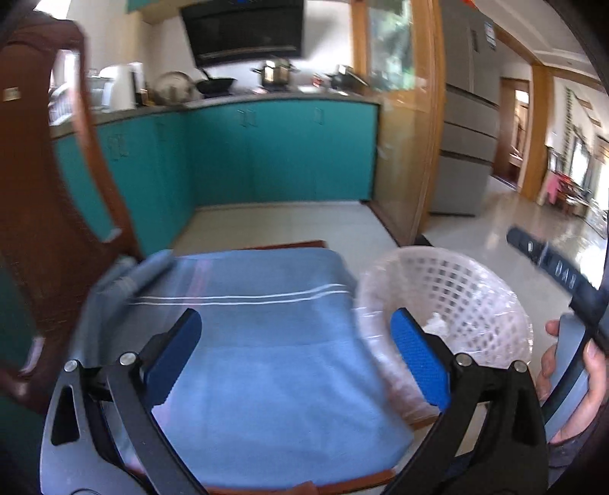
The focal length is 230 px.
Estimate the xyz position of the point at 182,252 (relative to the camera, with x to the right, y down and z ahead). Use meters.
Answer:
(-0.632, 0.043, 1.209)

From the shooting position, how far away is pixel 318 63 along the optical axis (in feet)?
5.02

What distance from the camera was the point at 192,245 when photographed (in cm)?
127.3

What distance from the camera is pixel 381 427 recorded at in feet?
0.56

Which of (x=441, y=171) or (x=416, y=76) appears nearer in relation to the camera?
(x=416, y=76)

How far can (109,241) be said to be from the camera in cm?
32.2

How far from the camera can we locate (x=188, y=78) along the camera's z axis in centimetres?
132.0

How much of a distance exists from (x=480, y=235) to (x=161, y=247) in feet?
7.02

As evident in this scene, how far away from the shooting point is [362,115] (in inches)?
53.18

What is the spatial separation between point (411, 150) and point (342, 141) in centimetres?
53.9

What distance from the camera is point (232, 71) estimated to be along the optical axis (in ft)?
4.91

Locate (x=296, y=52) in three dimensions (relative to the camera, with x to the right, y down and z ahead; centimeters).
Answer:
(1.3, -155.8, 142.6)

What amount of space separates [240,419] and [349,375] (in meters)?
0.13

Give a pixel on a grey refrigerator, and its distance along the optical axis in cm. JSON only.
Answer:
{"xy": [468, 126], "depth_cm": 118.9}

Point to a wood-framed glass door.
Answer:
[404,126]

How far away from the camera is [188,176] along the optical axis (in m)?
1.42

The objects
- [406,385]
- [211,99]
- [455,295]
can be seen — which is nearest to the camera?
[406,385]

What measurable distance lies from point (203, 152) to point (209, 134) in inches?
5.08

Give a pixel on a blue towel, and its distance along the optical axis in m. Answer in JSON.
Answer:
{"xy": [267, 373], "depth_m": 0.243}

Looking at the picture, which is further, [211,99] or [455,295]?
[211,99]
